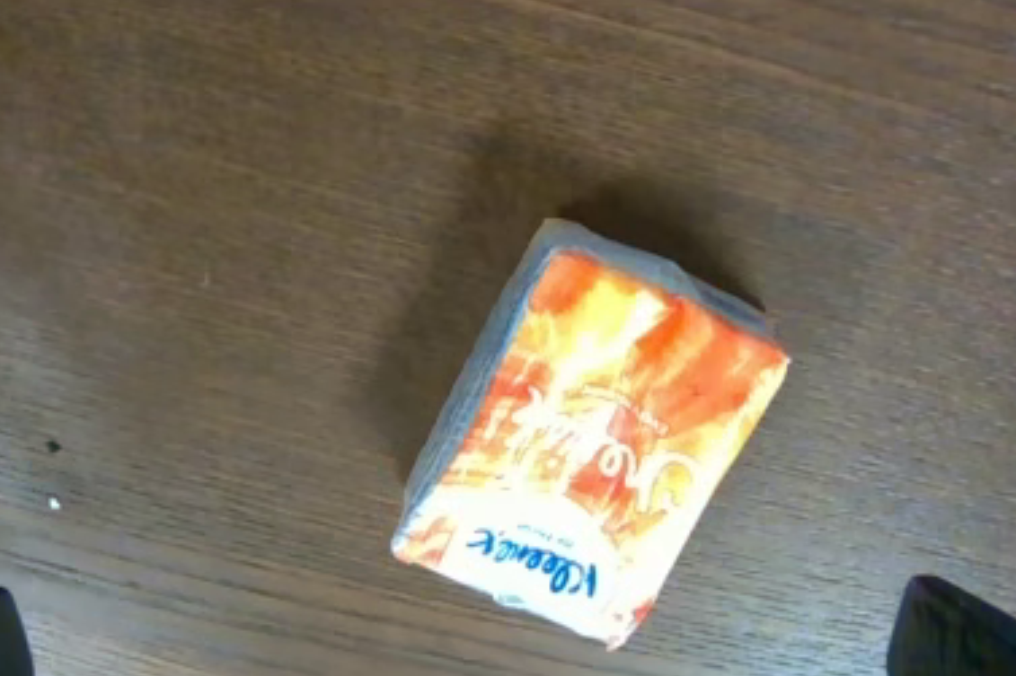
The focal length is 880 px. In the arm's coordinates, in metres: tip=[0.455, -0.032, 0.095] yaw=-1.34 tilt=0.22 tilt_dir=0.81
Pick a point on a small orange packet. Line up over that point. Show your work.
Small orange packet: at (621, 375)
Going straight down, the gripper lands at: (510, 391)
Error right in the image ≈ 0.021 m
Error up in the image ≈ 0.003 m
Image right, in the arm's axes = (cos(yaw), sin(yaw)) = (cos(-1.34), sin(-1.34)) = (0.229, -0.973)
Image up, in the arm's axes = (-sin(yaw), cos(yaw)) = (0.973, 0.229)
Move = error right · image right + error up · image up = 0.021 · (0.229, -0.973) + 0.003 · (0.973, 0.229) = (0.008, -0.020) m
Goal = tip + move = (0.455, -0.032) + (0.008, -0.020) = (0.463, -0.052) m
Distance to move = √(0.008² + (-0.020)²) = 0.022 m
Already lined up (within 0.02 m)? 0.022 ≥ 0.02, so no
